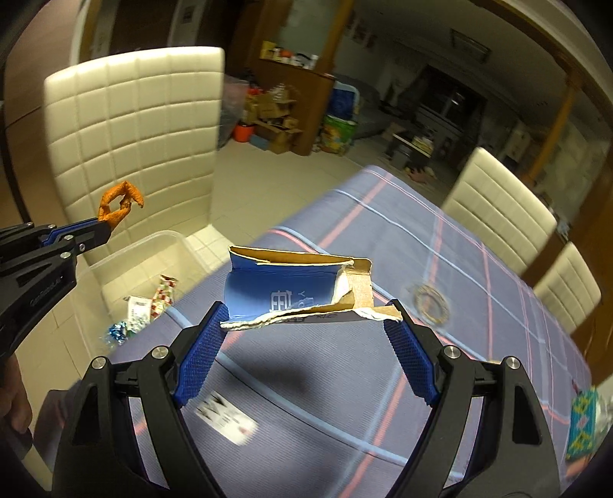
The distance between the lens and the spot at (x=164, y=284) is 0.458m.
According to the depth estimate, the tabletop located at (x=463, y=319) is 0.282m from the camera.
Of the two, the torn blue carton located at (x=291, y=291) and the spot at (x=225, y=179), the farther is the spot at (x=225, y=179).
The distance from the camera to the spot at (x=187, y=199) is 0.537m.
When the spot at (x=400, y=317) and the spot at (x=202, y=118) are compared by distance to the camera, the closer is the spot at (x=400, y=317).
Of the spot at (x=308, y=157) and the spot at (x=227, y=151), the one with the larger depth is the spot at (x=308, y=157).
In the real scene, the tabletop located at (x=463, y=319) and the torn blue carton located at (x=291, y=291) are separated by 0.300m, point to point.
